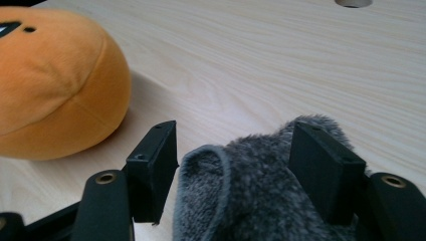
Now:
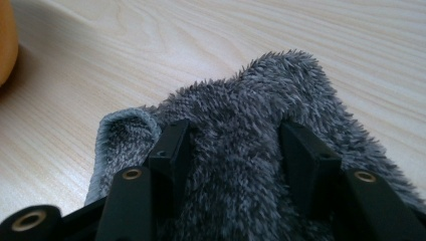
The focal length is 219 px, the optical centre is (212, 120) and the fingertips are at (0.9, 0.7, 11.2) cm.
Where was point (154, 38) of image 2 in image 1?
[214, 101]
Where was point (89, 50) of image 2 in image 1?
[169, 108]
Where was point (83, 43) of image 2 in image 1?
[164, 103]
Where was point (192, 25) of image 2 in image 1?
[242, 92]
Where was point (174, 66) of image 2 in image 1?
[229, 122]
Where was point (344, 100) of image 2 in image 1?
[362, 155]
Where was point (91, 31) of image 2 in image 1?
[170, 94]
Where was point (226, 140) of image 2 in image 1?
[270, 178]
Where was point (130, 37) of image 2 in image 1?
[196, 100]
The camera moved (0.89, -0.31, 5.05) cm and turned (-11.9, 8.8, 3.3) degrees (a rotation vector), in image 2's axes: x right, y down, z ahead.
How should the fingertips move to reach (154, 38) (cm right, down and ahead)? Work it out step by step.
Match in image 1: (214, 101)
Lens distortion: small
With the camera's turn undone = (214, 101) rotated by (11.9, -8.8, -3.3) degrees = (177, 54)
Disparity in x = 177 - 154 = 23 px
Pixels from centre = 177 - 212 = -35 px
Depth = (focal length × move right - pixels from centre × move ahead) / disparity = (219 × 0.89 - (-35) × 5.05) / 23 = (194.91 - (-176.75)) / 23 = 371.66 / 23 = 16.2 cm
Right of the camera = (x - centre x) × depth / focal length = (154 - 212) × 16.2 / 219 = -4.3 cm
Down from the camera = (y - centre y) × depth / focal length = (38 - 120) × 16.2 / 219 = -6.1 cm
Offset = (right, down, depth) - fingertips = (-4.3, -6.1, 16.2) - (0.9, 0.7, 11.2) = (-5.2, -6.8, 5.0) cm
If I closed now, would that point be between the fingertips? no
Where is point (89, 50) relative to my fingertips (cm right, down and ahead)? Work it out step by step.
Match in image 1: (169, 108)
Lens distortion: small
With the camera's turn undone = (169, 108) rotated by (11.9, -8.8, -3.3) degrees = (128, 63)
Disparity in x = 128 - 89 = 39 px
Pixels from centre = 128 - 212 = -84 px
Depth = (focal length × move right - pixels from centre × move ahead) / disparity = (219 × 0.89 - (-84) × 5.05) / 39 = (194.91 - (-424.2)) / 39 = 619.11 / 39 = 15.9 cm
Right of the camera = (x - centre x) × depth / focal length = (89 - 212) × 15.9 / 219 = -8.9 cm
Down from the camera = (y - centre y) × depth / focal length = (50 - 120) × 15.9 / 219 = -5.1 cm
Offset = (right, down, depth) - fingertips = (-8.9, -5.1, 15.9) - (0.9, 0.7, 11.2) = (-9.8, -5.8, 4.7) cm
If I closed now, would that point be between the fingertips? no
